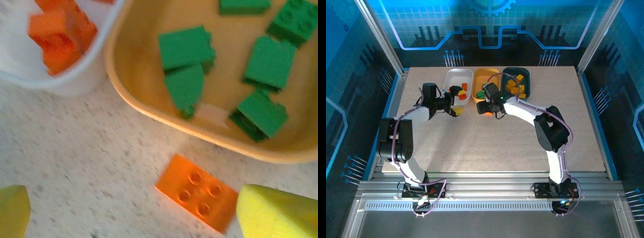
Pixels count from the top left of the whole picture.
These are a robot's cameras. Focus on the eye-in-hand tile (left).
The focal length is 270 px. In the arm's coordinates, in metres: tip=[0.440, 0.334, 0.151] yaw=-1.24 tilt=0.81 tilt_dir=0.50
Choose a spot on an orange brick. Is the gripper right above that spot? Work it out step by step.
Orange brick: at (199, 192)
Spot straight below the gripper: (160, 194)
Offset right in the image ≈ 0.029 m
Offset up in the image ≈ 0.002 m
Image right, in the arm's axes = (cos(yaw), sin(yaw)) = (cos(-1.24), sin(-1.24)) = (0.325, -0.946)
Image up, in the arm's axes = (-sin(yaw), cos(yaw)) = (0.946, 0.325)
Move = offset right × image right + offset up × image up = 0.029 × (0.325, -0.946) + 0.002 × (0.946, 0.325) = (0.011, -0.027) m
New position = tip + move = (0.440, 0.334) + (0.011, -0.027) = (0.451, 0.307) m
Length of the move = √(0.011² + (-0.027)²) = 0.029 m
Lined up (within 0.02 m)? 0.029 ≥ 0.02, so no
